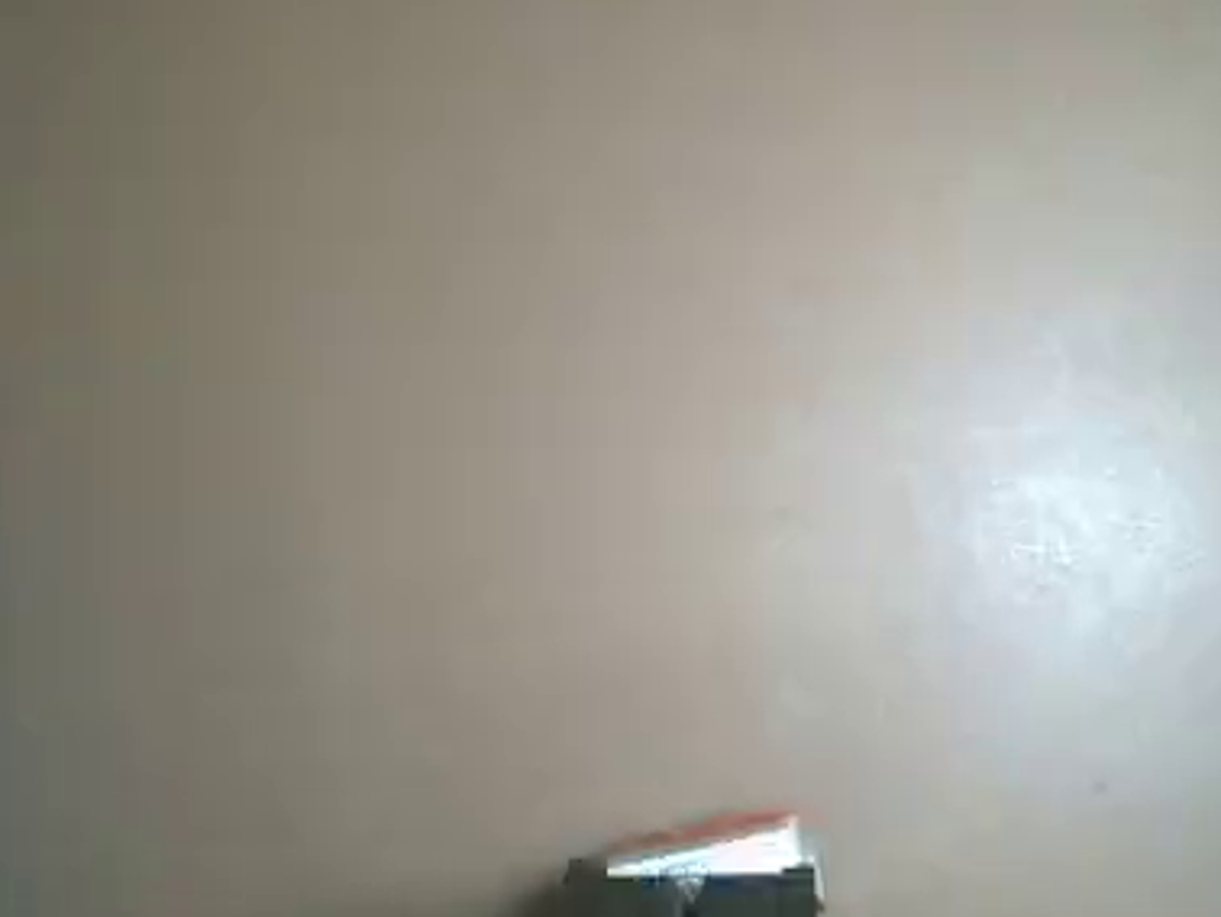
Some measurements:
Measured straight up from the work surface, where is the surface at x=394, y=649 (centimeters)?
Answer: 0.0 cm
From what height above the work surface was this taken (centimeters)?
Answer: 26.4 cm
